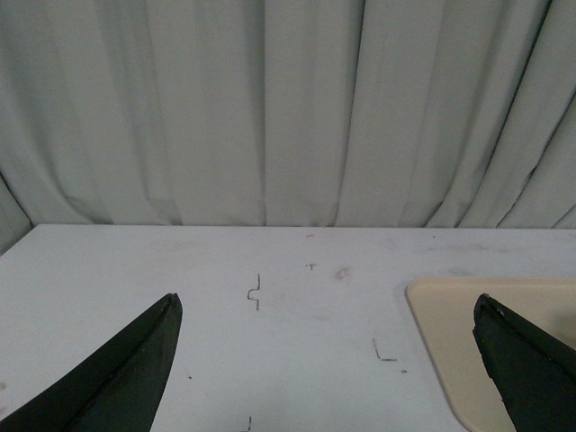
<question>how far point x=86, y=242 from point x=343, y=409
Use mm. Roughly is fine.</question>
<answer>about 464 mm</answer>
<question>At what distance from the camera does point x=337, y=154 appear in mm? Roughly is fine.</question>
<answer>about 523 mm</answer>
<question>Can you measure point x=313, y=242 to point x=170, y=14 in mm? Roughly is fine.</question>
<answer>about 368 mm</answer>
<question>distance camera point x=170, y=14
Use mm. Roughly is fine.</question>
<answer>about 417 mm</answer>
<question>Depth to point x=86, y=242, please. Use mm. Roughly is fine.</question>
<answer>about 573 mm</answer>
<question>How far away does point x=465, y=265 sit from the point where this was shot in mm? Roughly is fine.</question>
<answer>about 538 mm</answer>
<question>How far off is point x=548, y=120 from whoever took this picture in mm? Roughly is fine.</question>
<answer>about 492 mm</answer>
